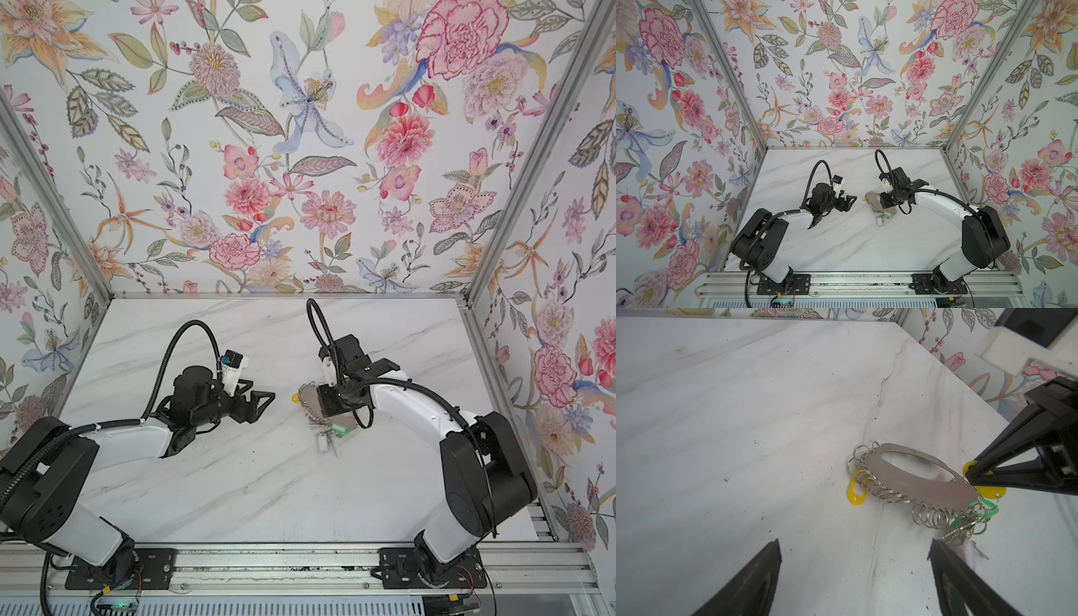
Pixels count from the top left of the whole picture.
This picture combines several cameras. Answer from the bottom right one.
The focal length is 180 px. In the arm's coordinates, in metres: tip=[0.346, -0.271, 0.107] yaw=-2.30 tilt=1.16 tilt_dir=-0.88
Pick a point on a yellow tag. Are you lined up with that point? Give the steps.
Yellow tag: pixel (855, 492)
Going straight down, the gripper lands at: (818, 576)
Gap right in the picture ≈ 0.036 m
Gap up in the picture ≈ 0.082 m
Picture right, in the arm's axes = (cos(yaw), sin(yaw)) = (cos(-2.30), sin(-2.30)) = (-0.666, -0.746)
Picture up, in the arm's axes = (-sin(yaw), cos(yaw)) = (0.746, -0.666)
Move = gap right * picture right + gap up * picture up = 0.036 * (-0.666, -0.746) + 0.082 * (0.746, -0.666) = (0.037, -0.081) m
Target = tip + move = (0.346, -0.271) + (0.037, -0.081) = (0.383, -0.352) m
Distance to move = sqrt(0.037^2 + (-0.081)^2) = 0.089 m
Lined up (within 0.02 m)? 0.089 >= 0.02, so no
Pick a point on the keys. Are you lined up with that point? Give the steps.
Keys: pixel (955, 533)
Going straight down, the gripper lands at: (818, 576)
Gap right in the picture ≈ 0.160 m
Gap up in the picture ≈ 0.043 m
Picture right, in the arm's axes = (cos(yaw), sin(yaw)) = (cos(-2.30), sin(-2.30)) = (-0.666, -0.746)
Picture up, in the arm's axes = (-sin(yaw), cos(yaw)) = (0.746, -0.666)
Move = gap right * picture right + gap up * picture up = 0.160 * (-0.666, -0.746) + 0.043 * (0.746, -0.666) = (-0.074, -0.148) m
Target = tip + move = (0.346, -0.271) + (-0.074, -0.148) = (0.272, -0.419) m
Distance to move = sqrt((-0.074)^2 + (-0.148)^2) = 0.165 m
Lined up (within 0.02 m)? 0.165 >= 0.02, so no
